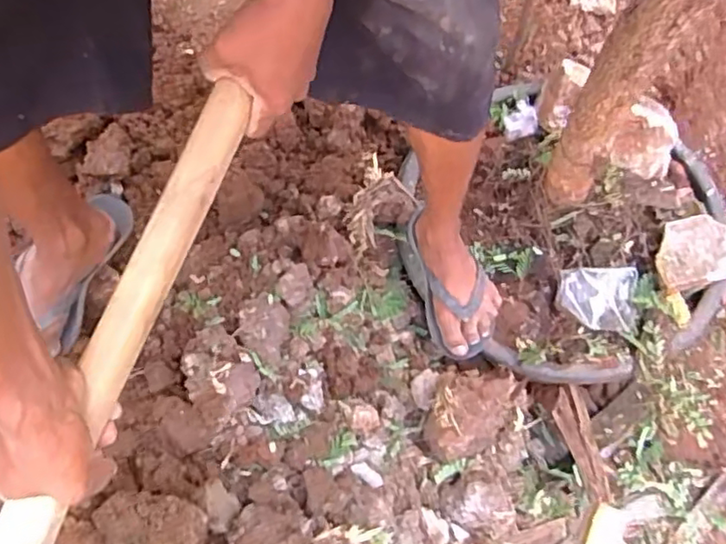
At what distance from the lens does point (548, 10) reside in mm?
1226

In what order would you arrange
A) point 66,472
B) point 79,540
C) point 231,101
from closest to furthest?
1. point 66,472
2. point 231,101
3. point 79,540

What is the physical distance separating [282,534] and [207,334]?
25.4 centimetres

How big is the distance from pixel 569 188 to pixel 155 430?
0.65m

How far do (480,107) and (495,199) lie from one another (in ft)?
1.27

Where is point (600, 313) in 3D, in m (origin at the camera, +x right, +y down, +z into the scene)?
(0.346, 0.059, 0.915)

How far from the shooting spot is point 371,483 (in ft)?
2.63

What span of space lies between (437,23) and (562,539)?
0.76 m

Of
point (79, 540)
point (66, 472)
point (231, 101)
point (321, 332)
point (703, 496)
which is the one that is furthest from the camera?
point (703, 496)

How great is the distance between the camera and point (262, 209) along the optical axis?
3.191 feet

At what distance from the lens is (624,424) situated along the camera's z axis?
3.590 feet

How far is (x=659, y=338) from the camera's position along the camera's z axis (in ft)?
2.91

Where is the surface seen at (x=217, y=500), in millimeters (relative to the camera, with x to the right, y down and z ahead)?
(-164, 258, 715)

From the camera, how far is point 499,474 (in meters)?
0.91

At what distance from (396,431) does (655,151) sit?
58.0 centimetres

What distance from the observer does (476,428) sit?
0.83 metres

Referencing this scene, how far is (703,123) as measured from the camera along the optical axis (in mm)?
1416

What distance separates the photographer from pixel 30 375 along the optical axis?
1.248 ft

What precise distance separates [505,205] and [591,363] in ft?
0.90

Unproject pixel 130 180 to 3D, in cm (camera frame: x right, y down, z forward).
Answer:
(-33.9, -13.5, 92.2)

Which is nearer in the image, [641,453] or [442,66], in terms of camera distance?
[442,66]

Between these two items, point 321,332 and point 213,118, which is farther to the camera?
point 321,332

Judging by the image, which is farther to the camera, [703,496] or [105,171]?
[703,496]
